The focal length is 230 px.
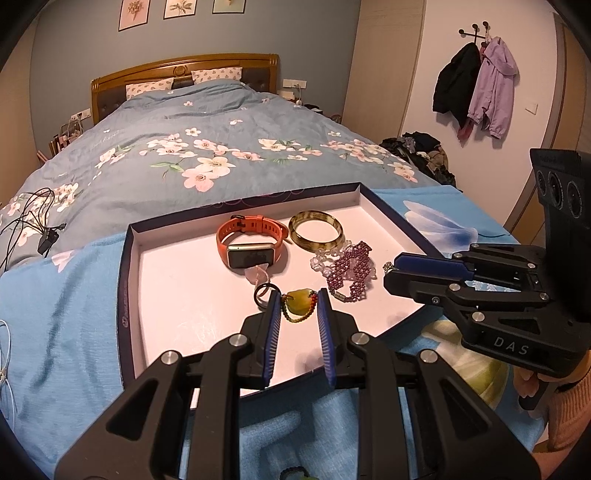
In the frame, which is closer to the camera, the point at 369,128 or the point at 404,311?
the point at 404,311

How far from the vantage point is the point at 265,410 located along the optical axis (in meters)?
0.12

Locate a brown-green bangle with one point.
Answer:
(316, 231)

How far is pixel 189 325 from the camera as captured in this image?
0.515ft

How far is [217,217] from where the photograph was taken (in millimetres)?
236

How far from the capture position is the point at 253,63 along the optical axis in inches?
62.67

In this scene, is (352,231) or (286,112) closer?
(352,231)

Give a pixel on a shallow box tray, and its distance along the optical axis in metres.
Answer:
(127, 292), 0.147 metres

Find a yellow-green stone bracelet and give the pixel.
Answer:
[300, 301]

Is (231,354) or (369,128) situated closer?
(231,354)

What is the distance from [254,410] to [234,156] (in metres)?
0.57

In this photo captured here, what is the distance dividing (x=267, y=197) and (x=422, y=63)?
1990mm

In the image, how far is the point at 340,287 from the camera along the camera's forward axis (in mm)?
204

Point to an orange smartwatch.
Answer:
(249,240)

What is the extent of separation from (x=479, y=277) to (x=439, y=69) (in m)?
1.91

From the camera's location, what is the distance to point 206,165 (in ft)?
1.55

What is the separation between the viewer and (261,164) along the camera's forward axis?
1.784 feet

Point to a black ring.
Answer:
(263, 292)

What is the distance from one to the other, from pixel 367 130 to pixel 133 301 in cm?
242.7

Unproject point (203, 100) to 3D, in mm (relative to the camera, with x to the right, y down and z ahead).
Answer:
(-659, -964, 1285)

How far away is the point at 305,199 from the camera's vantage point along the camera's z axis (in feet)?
0.91

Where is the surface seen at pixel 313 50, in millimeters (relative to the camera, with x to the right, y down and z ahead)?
(165, -1928, 1730)
